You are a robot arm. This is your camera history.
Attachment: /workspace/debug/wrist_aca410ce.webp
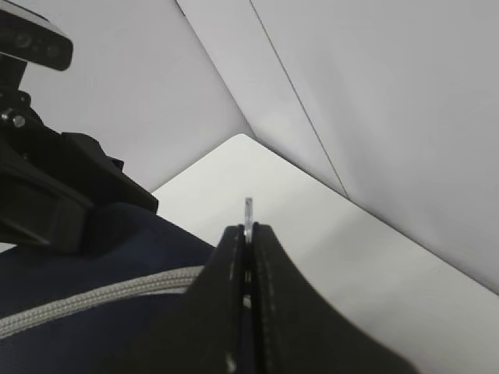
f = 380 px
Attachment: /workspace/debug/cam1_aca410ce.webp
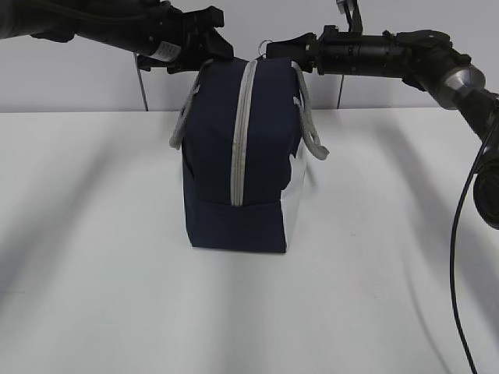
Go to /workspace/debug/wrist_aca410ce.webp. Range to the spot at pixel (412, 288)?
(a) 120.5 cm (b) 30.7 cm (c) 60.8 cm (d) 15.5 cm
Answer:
b
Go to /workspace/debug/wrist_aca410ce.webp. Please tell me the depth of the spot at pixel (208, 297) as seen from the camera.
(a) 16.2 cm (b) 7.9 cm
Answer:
b
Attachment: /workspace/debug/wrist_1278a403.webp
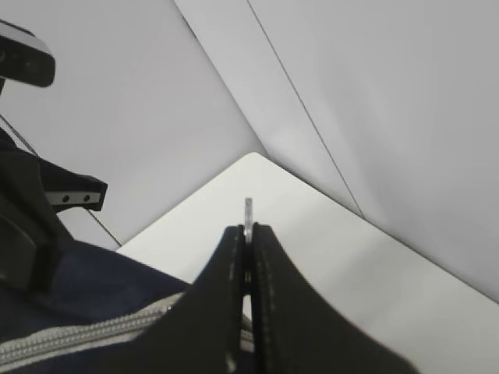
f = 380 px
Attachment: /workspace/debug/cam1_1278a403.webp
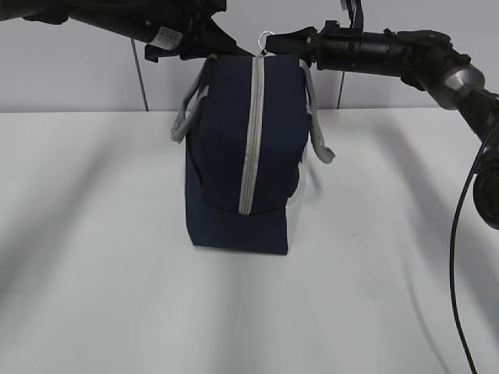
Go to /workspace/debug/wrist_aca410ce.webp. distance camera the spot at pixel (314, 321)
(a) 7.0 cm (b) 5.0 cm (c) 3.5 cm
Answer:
a
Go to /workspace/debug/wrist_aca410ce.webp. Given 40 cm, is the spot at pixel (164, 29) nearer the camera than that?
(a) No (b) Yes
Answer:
a
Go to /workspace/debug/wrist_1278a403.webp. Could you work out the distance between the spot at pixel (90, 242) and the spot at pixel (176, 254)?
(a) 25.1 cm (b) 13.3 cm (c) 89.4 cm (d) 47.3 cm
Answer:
a
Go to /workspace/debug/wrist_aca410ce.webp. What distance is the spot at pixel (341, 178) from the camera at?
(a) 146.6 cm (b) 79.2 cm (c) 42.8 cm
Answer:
c
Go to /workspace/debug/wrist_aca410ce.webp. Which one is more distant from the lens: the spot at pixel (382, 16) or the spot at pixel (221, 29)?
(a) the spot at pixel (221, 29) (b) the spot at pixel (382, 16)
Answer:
a
